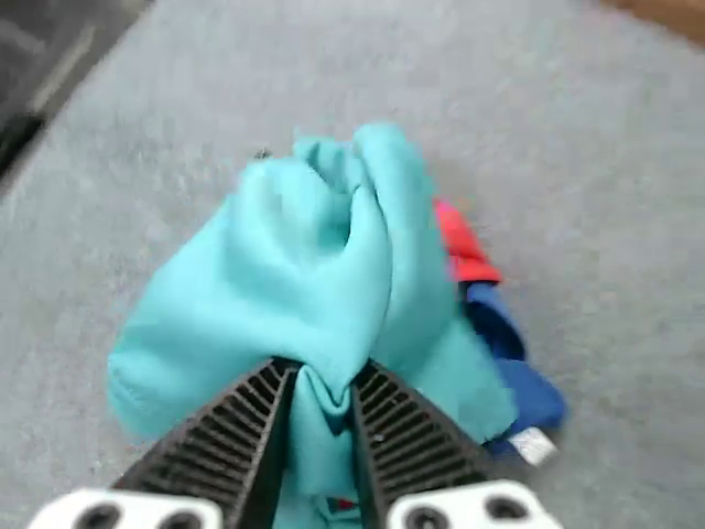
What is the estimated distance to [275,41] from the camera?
409 millimetres

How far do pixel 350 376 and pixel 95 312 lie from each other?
30.8cm

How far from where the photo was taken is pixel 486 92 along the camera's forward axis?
36.9 centimetres

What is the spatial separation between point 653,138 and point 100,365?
16.23 inches

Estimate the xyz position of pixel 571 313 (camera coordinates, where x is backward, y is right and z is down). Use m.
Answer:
(-0.320, 0.146, 0.034)

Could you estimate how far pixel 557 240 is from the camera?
33.3cm

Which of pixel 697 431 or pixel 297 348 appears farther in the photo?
pixel 697 431

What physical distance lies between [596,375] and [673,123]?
182 millimetres

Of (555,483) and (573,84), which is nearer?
(555,483)

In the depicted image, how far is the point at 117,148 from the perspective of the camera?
403 millimetres

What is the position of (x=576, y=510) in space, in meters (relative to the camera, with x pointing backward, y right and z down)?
(-0.289, 0.135, 0.144)

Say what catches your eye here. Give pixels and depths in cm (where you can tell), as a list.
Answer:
- teal shirt [320,276]
- blue shirt [512,369]: 26.7 cm
- red shirt [461,245]: 28.8 cm

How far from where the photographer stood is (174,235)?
1.227 feet

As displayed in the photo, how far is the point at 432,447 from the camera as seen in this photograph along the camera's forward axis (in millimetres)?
90

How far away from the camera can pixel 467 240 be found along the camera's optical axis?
29.1cm

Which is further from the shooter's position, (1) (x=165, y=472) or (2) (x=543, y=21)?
(2) (x=543, y=21)

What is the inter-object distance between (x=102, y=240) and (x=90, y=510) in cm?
34.6

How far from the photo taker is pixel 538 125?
0.356 metres
